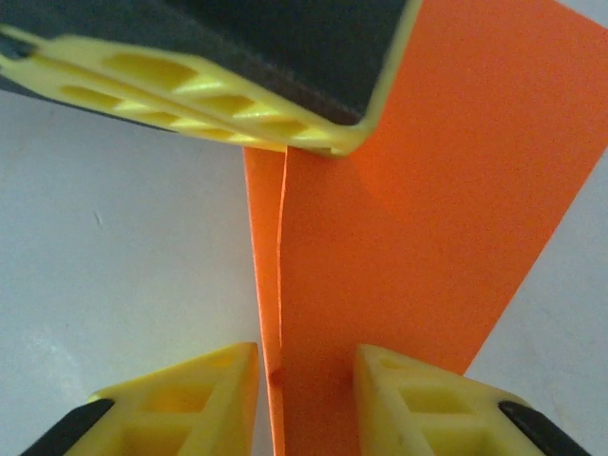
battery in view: no
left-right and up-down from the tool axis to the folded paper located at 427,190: right 3.5 cm; up 3.3 cm
